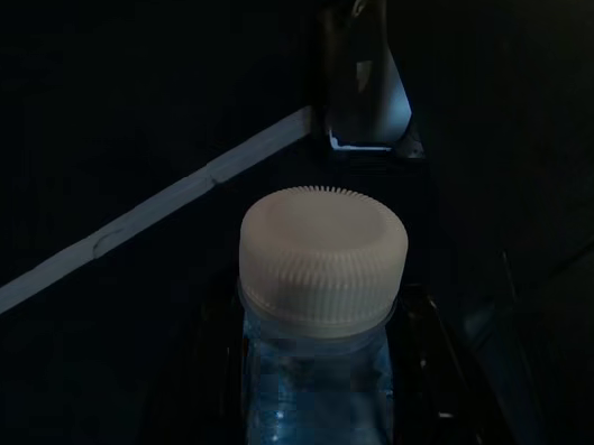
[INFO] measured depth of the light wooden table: light wooden table not found
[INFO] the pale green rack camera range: can't see any pale green rack
[INFO] white ribbed cap in view: true
[INFO] camera range to the spot at (x=184, y=223): 520 mm
